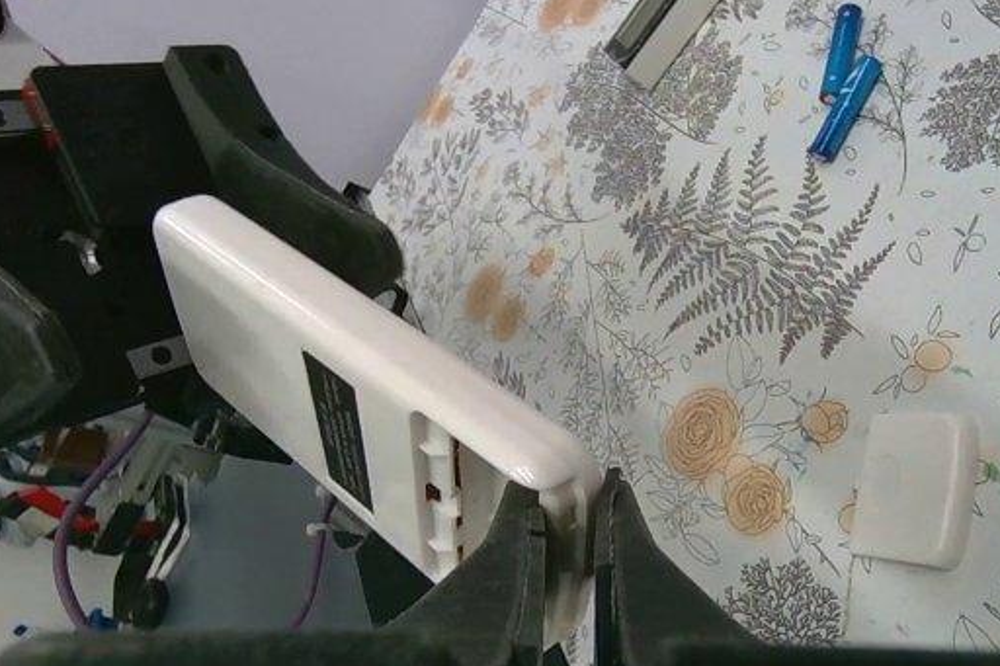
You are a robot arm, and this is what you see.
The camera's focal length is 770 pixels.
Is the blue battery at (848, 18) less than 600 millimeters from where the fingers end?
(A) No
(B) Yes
B
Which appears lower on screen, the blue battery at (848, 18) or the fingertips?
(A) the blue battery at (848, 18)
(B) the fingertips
B
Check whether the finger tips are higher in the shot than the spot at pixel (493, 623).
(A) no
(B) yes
B
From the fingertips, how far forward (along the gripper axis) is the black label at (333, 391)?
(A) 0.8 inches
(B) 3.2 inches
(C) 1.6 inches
A
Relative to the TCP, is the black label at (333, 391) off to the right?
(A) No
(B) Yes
A
